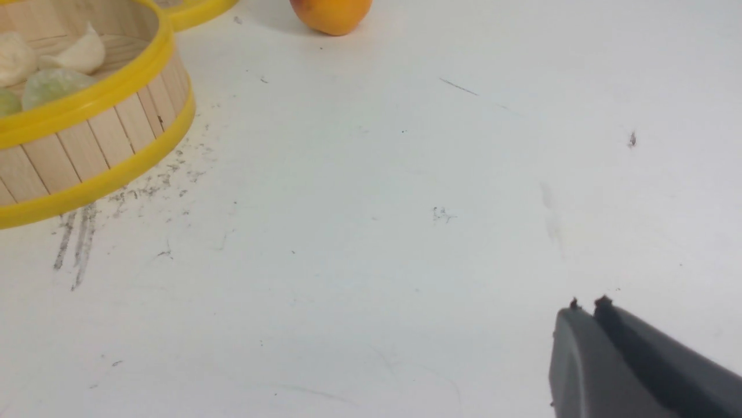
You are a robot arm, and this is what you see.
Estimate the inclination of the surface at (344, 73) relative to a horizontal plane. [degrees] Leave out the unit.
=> 0
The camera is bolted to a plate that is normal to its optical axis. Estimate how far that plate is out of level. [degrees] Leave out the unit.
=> 47
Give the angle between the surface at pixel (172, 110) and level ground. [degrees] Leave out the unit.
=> 89
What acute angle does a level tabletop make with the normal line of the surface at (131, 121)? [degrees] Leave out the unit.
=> 2
